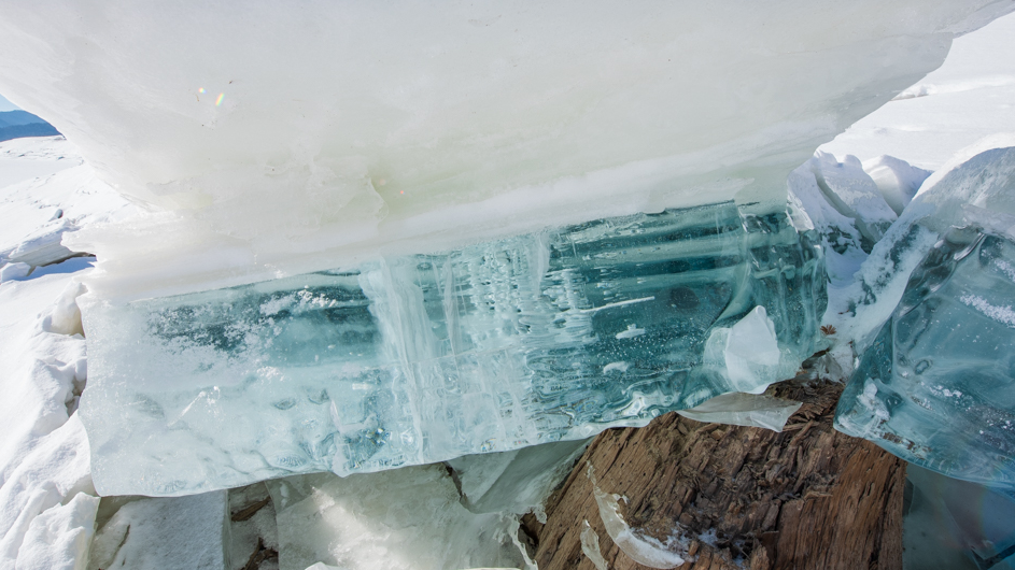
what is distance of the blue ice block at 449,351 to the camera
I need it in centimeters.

101.3cm

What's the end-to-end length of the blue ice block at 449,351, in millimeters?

1100mm

